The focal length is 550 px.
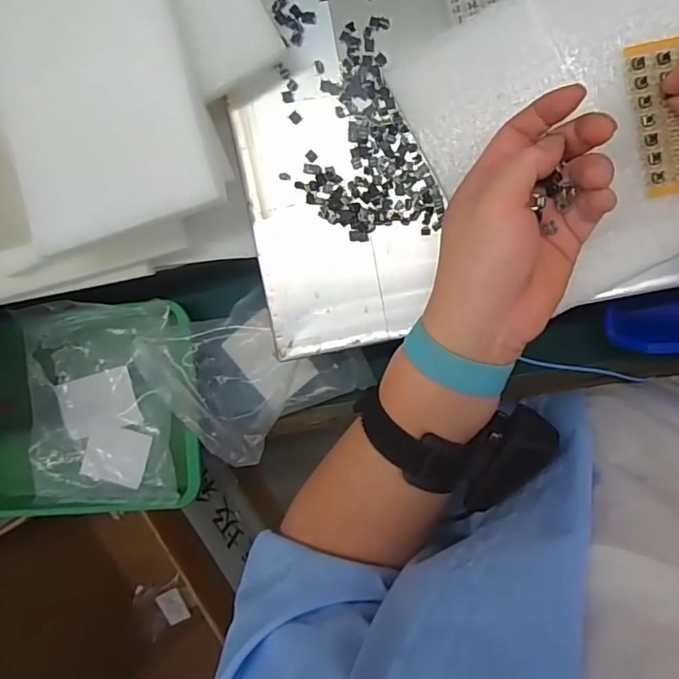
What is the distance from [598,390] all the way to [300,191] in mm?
264

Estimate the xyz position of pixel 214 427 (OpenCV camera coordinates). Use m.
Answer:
(-0.099, 0.068, 0.453)

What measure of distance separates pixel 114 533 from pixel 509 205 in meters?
1.262

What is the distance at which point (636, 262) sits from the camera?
318mm

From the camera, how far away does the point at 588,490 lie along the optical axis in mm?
279

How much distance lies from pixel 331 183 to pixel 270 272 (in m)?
0.073

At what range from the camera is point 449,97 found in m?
0.319

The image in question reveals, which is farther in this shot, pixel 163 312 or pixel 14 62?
pixel 163 312

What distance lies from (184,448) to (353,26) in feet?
1.133

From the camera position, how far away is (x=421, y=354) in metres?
0.294

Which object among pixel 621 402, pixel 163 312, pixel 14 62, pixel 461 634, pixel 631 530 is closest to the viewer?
pixel 461 634

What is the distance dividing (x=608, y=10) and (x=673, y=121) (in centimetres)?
7.5

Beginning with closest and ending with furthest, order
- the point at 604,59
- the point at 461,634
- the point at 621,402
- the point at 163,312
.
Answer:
the point at 461,634
the point at 604,59
the point at 621,402
the point at 163,312

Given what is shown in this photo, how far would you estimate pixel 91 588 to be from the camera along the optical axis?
1.242m

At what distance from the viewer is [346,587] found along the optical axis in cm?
31.7

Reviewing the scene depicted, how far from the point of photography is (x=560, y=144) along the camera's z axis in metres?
0.270

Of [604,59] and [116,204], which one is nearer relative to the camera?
[604,59]

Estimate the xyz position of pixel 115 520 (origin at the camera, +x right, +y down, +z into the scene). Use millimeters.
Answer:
(-486, 389, 1269)

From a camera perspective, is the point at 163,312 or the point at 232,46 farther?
the point at 163,312

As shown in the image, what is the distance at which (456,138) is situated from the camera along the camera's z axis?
0.322m

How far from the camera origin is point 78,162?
0.349 metres

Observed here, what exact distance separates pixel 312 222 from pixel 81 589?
1.170 metres

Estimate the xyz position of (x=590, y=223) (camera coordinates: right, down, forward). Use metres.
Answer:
(0.138, -0.064, 0.287)
